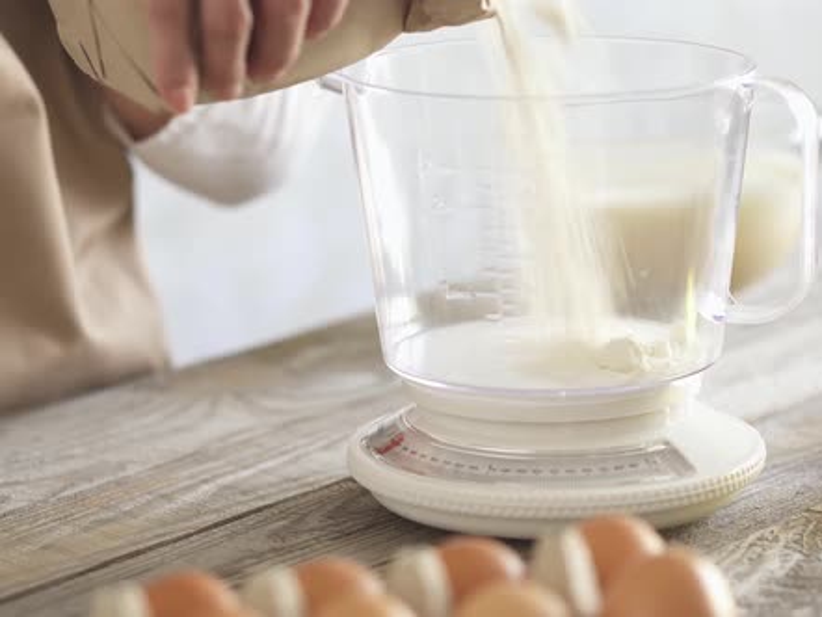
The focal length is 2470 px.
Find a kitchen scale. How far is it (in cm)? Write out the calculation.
Location: (477, 320)
Edges: (525, 536), (588, 38)
Size in the image = sqrt((588 - 525)^2 + (536 - 38)^2) = 502 px
Physical size: about 23.0 cm
Depth = focal length * physical size / size in the image = 2470 * 23.0 / 502 = 113.2 cm
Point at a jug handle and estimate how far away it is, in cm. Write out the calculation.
Location: (806, 205)
Edges: (778, 318), (800, 90)
Size in the image = sqrt((800 - 778)^2 + (318 - 90)^2) = 229 px
Physical size: about 10.8 cm
Depth = focal length * physical size / size in the image = 2470 * 10.8 / 229 = 116.5 cm
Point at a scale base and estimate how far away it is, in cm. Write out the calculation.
Location: (556, 472)
Edges: (352, 472), (761, 465)
Size in the image = sqrt((761 - 352)^2 + (472 - 465)^2) = 409 px
Physical size: about 18.5 cm
Depth = focal length * physical size / size in the image = 2470 * 18.5 / 409 = 111.7 cm
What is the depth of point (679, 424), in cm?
115.8
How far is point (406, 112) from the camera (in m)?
1.117
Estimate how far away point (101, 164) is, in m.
1.482
